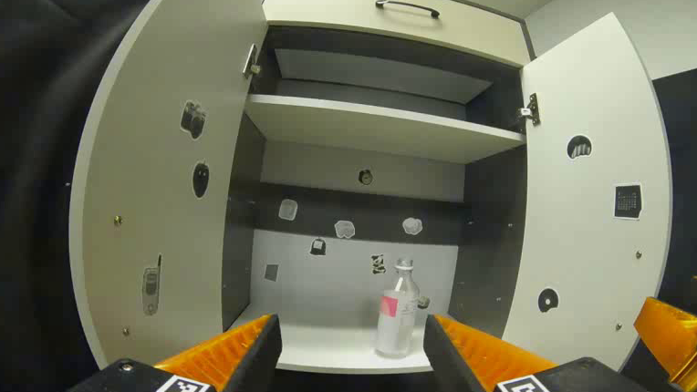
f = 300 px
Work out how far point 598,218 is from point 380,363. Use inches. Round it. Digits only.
15
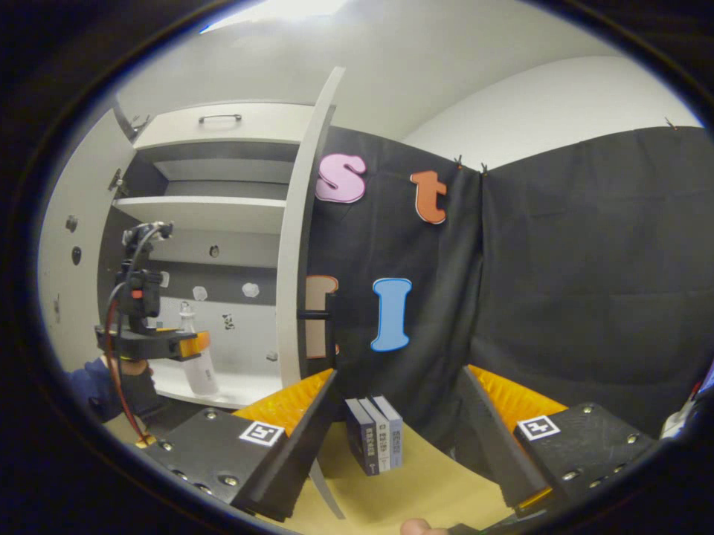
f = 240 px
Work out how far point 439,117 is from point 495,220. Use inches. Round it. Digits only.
54
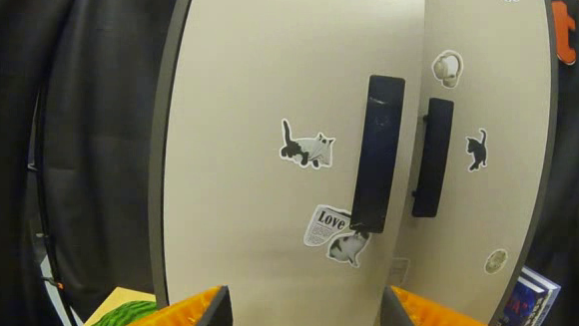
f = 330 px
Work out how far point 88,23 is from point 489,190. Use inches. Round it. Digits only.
35
